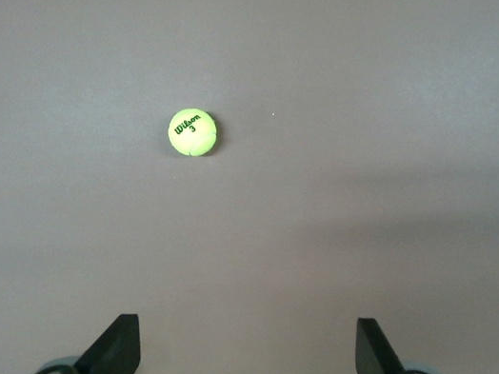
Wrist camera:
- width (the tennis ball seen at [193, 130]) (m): 0.069
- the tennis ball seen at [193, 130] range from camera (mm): 518
